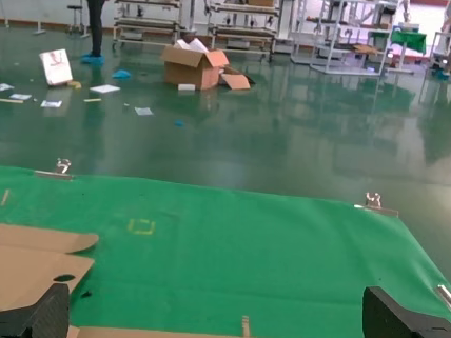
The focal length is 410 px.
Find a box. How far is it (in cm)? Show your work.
Location: (185, 66)
Endpoints: (164, 65), (218, 70)
Apparent size = √((218 − 164)² + (70 − 65)²) = 54 px
True size ≈ 58.4 cm
Depth = focal length × true size ÷ apparent size = 410 × 58.4 ÷ 54 = 443.4 cm
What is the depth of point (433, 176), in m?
2.571
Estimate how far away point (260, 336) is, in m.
0.450
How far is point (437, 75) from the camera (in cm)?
529.9
